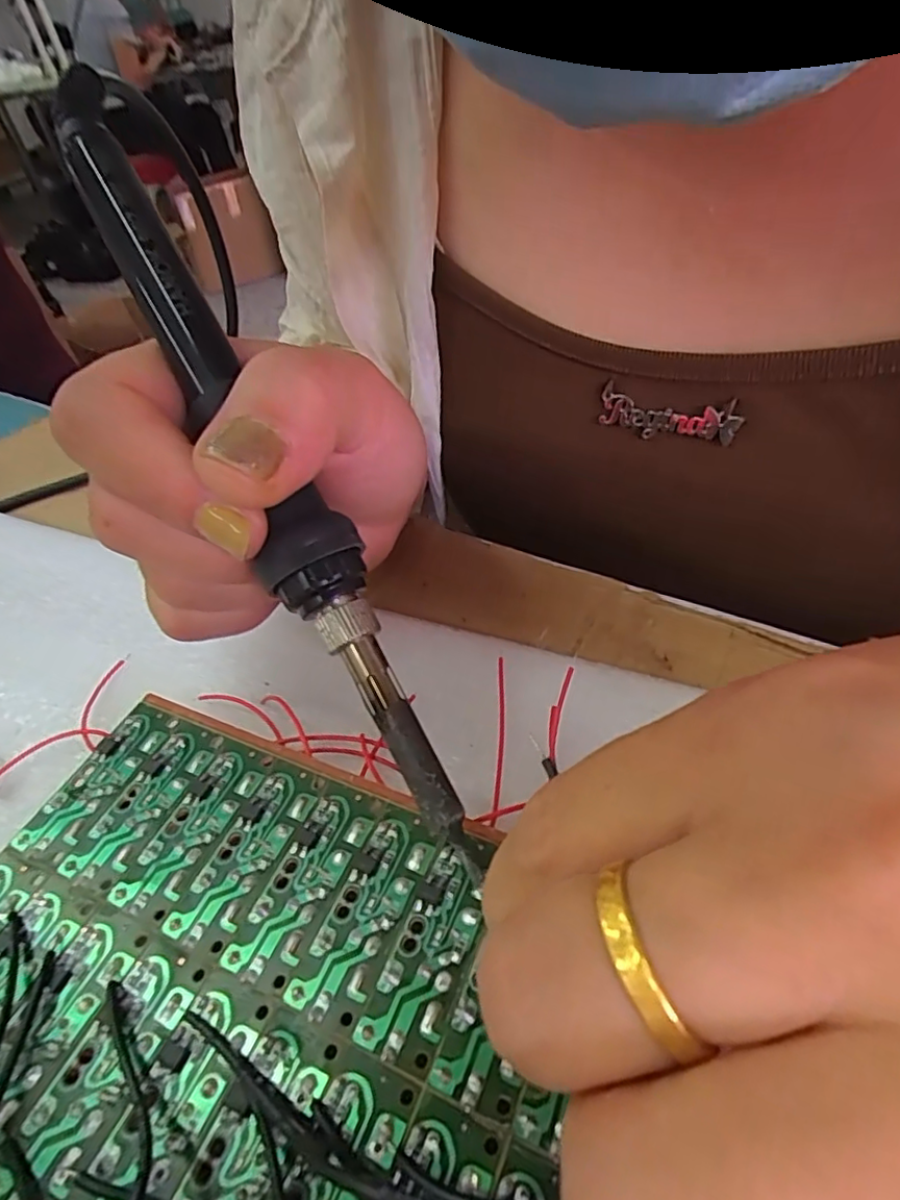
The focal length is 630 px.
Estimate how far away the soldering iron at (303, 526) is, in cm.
13.5
